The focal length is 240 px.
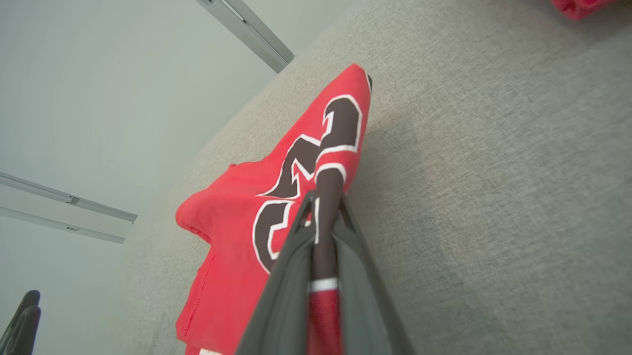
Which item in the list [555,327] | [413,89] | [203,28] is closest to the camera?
[555,327]

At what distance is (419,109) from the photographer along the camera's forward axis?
6.34 inches

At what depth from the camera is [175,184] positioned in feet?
1.466

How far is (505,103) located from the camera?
0.129 metres

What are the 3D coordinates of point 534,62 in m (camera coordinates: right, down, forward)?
(0.120, -0.063, 0.127)

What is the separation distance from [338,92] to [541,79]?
108 millimetres

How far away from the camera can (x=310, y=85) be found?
27.0 cm

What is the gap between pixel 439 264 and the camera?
12.0cm

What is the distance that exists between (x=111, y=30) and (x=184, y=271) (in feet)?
2.139

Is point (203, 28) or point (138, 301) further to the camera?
point (203, 28)

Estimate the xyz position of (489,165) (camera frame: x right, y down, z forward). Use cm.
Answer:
(8.8, -0.6, 12.2)

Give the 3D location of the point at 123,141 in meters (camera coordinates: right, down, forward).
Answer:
(-0.664, -0.123, 0.823)

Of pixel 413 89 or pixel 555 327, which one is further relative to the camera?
pixel 413 89

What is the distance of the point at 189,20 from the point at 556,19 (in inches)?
27.19

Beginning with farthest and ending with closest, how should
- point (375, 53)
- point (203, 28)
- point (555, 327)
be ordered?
point (203, 28)
point (375, 53)
point (555, 327)

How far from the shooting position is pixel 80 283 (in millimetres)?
915

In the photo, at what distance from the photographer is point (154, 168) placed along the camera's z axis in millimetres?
939

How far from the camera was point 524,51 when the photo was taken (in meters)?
0.133

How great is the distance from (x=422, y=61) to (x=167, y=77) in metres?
0.727

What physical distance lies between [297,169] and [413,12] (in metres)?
0.192

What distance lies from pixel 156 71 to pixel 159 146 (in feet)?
0.986

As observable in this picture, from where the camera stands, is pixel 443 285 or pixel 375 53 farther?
pixel 375 53

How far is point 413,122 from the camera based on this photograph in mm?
160
